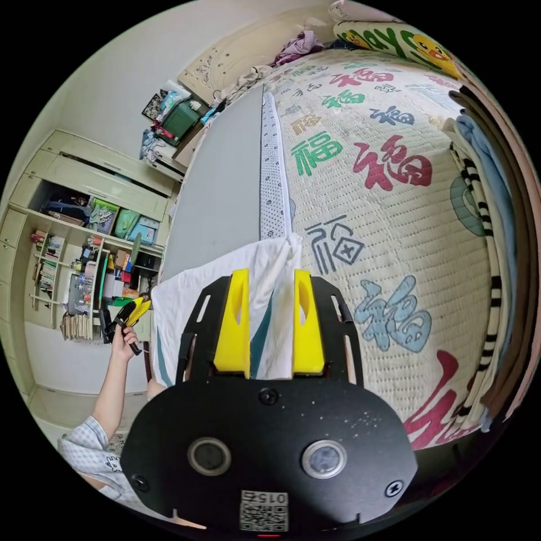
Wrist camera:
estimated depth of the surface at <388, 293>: 6 inches
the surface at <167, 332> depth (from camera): 15 inches
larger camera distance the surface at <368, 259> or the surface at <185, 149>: the surface at <185, 149>
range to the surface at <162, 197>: 79 inches
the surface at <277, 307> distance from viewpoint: 8 inches
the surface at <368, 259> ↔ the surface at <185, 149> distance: 76 inches
